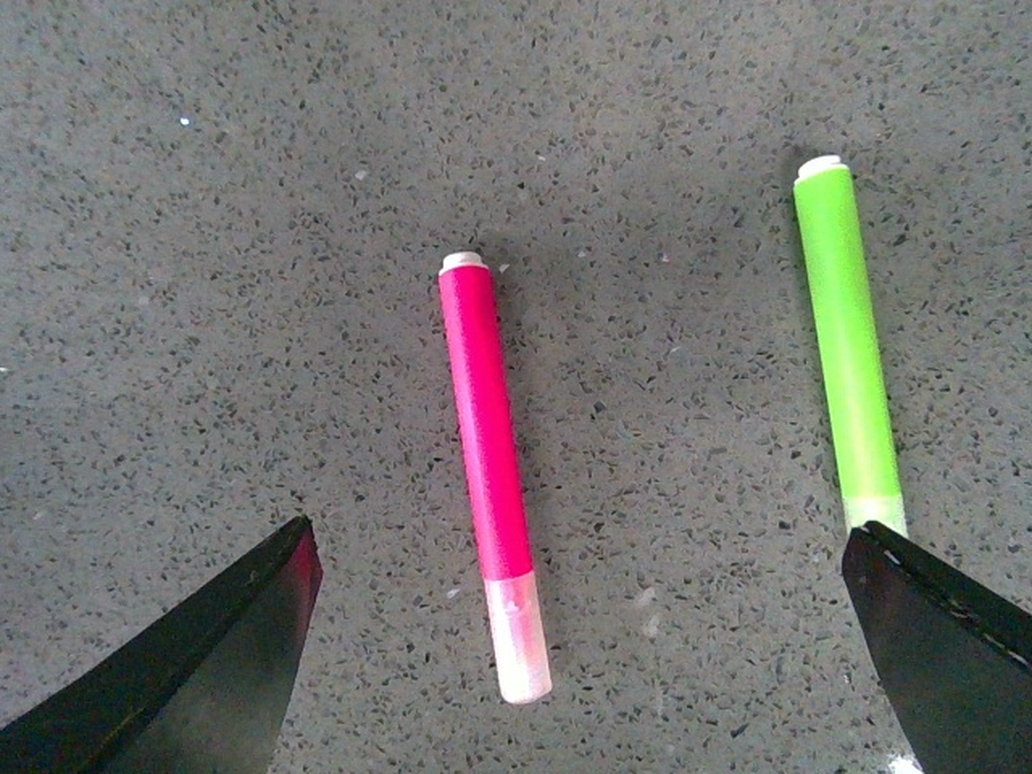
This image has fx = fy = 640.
- How far should the jaws open to grab the pink pen? Use centimeters.
- 1.4 centimetres
- Depth of the pink pen from the viewer? Use centimeters.
- 18.6 centimetres
- What is the length of the pink pen at its widest or tallest, whichever is longer? Use centimeters.
- 13.0 centimetres
